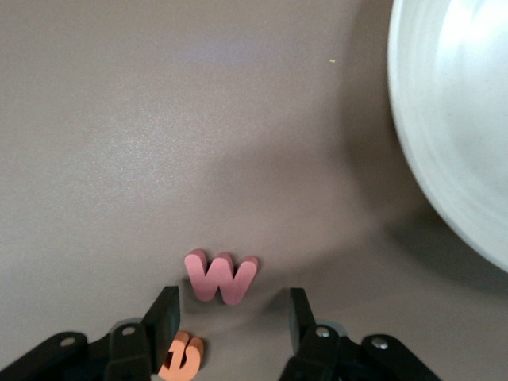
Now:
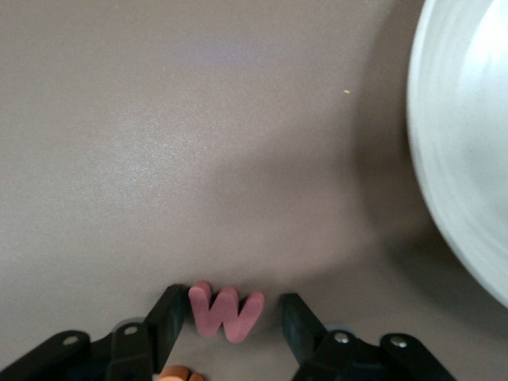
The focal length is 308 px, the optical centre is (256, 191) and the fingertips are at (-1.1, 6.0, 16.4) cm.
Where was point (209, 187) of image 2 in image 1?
[209, 179]
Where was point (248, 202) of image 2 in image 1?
[250, 191]
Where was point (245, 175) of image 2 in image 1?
[245, 167]
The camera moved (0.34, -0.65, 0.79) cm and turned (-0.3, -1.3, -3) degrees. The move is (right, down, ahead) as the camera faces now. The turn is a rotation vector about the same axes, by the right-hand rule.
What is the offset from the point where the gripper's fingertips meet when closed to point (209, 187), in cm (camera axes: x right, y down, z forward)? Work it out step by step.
Same point in image 1: (209, 179)
Lens distortion: small
Without the rotation = (209, 179) rotated by (0.3, 1.3, 3) degrees = (217, 175)
Disparity in y = 175 − 187 = -12 px
Pixels from centre = 175 − 191 = -16 px
Depth = (focal length × move down − pixels from centre × move ahead) / disparity = (308 × (-0.65) − (-16) × 0.79) / (-12) = (-200.2 − (-12.64)) / (-12) = -187.56 / (-12) = 15.6 cm
Right of the camera = (x − centre x) × depth / focal length = (209 − 256) × 15.6 / 308 = -2.4 cm
Down from the camera = (y − centre y) × depth / focal length = (187 − 191) × 15.6 / 308 = -0.2 cm
From the fingertips = (right, down, depth) − fingertips = (-2.4, -0.2, 15.6) − (-1.1, 6.0, 16.4) = (-1.3, -6.2, -0.8) cm
Between the fingers? no
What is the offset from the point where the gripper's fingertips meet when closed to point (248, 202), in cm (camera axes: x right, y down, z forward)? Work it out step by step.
Same point in image 1: (250, 191)
Lens distortion: small
Without the rotation = (250, 191) rotated by (0.3, 1.3, 3) degrees = (257, 189)
Disparity in y = 189 − 202 = -13 px
Pixels from centre = 189 − 191 = -2 px
Depth = (focal length × move down − pixels from centre × move ahead) / disparity = (308 × (-0.65) − (-2) × 0.79) / (-13) = (-200.2 − (-1.58)) / (-13) = -198.62 / (-13) = 15.3 cm
Right of the camera = (x − centre x) × depth / focal length = (248 − 256) × 15.3 / 308 = -0.4 cm
Down from the camera = (y − centre y) × depth / focal length = (202 − 191) × 15.3 / 308 = 0.5 cm
From the fingertips = (right, down, depth) − fingertips = (-0.4, 0.5, 15.3) − (-1.1, 6.0, 16.4) = (0.7, -5.5, -1.1) cm
Between the fingers? no
